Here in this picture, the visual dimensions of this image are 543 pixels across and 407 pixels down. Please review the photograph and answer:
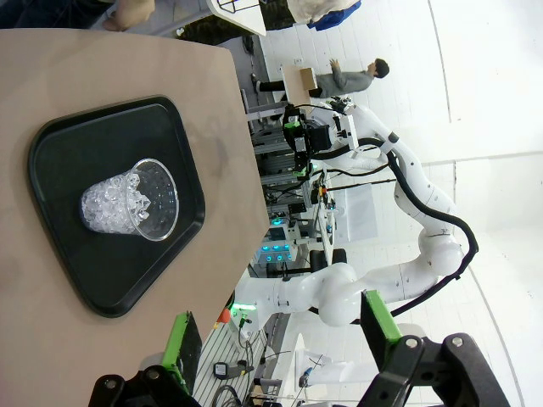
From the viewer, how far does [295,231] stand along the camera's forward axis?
318.1cm

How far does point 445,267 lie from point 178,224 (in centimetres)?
65.3

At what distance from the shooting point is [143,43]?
0.444 meters

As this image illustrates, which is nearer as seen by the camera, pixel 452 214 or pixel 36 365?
pixel 36 365

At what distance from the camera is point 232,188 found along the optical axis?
79.0cm

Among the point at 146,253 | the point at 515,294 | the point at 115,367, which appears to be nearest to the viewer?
the point at 115,367

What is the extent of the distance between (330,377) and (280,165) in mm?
2162

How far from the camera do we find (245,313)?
0.956 meters

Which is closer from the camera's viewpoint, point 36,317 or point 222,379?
point 36,317

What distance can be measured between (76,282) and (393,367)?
349 mm

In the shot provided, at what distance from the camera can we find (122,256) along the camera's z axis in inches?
15.84

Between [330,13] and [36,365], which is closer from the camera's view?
[36,365]

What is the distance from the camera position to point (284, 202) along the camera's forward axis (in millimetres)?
2884

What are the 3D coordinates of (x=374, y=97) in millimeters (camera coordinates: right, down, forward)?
(1304, -1689, 3809)

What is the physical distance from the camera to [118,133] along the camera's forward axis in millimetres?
400

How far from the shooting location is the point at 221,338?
0.884 m

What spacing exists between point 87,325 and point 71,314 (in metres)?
0.031

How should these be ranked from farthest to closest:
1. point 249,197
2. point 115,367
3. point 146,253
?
point 249,197 > point 146,253 > point 115,367

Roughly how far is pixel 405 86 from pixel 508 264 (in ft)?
9.101

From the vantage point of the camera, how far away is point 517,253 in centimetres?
337.0

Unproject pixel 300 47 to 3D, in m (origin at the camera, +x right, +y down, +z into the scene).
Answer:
(0.299, -2.374, 3.738)

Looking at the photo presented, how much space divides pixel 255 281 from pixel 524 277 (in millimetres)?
3695

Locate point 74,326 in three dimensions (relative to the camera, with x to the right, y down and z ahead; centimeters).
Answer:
(-25.2, 13.0, 30.2)
